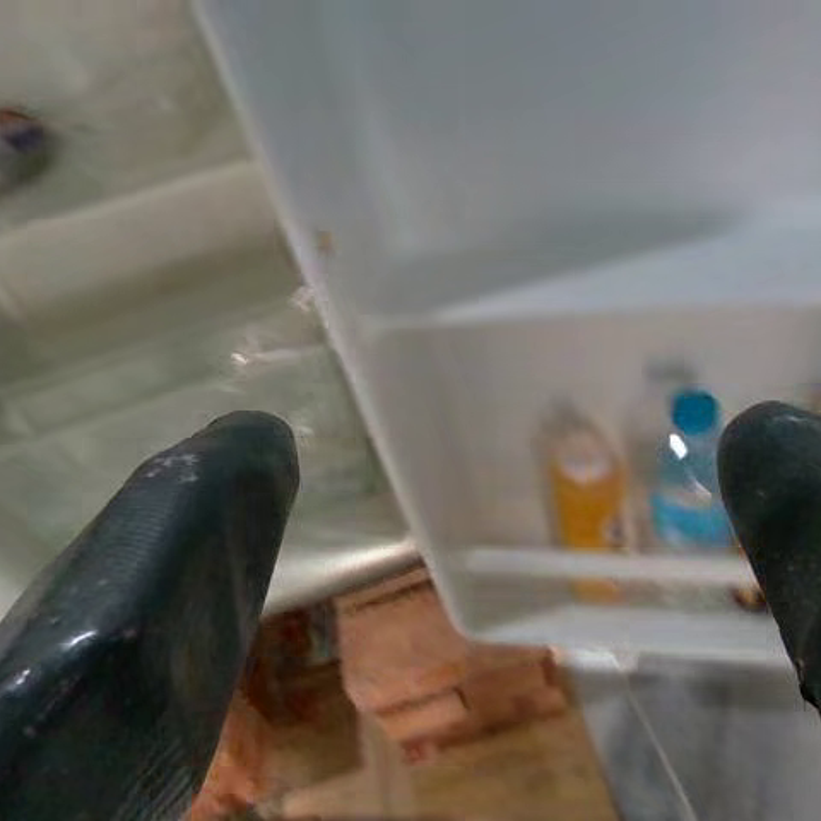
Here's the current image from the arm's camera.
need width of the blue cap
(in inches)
1.1 inches, roughly.
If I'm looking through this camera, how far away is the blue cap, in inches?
Estimated at 18.0 inches.
